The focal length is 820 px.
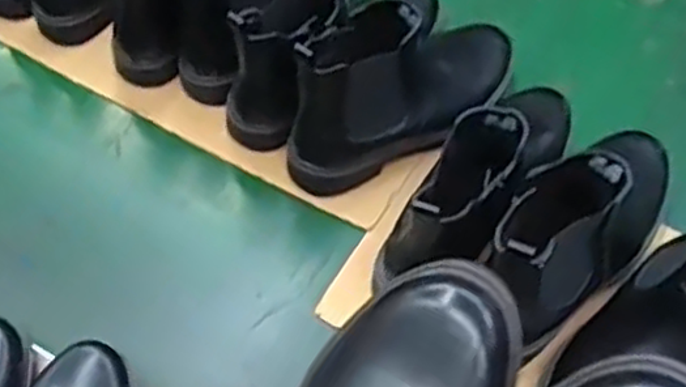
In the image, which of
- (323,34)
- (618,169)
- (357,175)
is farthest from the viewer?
(357,175)

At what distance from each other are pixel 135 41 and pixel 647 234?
0.52 metres

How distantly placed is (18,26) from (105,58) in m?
0.12

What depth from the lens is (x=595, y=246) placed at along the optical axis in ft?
2.23

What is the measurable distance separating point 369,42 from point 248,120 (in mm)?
145

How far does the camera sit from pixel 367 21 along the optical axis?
735mm

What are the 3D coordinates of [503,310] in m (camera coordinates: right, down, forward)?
(0.074, 0.056, 0.395)

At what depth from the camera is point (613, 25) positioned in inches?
37.42

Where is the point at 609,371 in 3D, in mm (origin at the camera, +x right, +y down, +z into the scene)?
(118, 80, 380)

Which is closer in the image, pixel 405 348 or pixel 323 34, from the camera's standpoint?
pixel 405 348

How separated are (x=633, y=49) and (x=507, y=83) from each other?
0.16m

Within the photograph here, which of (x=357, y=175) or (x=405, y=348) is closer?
(x=405, y=348)

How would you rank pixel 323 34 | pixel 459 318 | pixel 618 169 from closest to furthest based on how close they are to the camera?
pixel 459 318 < pixel 618 169 < pixel 323 34

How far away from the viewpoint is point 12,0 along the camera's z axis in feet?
2.93

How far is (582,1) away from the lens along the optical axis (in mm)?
974

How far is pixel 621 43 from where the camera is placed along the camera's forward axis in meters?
0.94

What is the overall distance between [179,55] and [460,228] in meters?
0.37

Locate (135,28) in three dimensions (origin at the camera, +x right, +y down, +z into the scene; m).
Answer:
(-0.212, -0.168, 0.826)

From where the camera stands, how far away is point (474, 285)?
40.0cm

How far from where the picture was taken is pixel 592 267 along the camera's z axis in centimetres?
69.3

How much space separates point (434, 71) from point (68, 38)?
0.41 meters

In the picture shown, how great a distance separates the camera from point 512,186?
0.64m
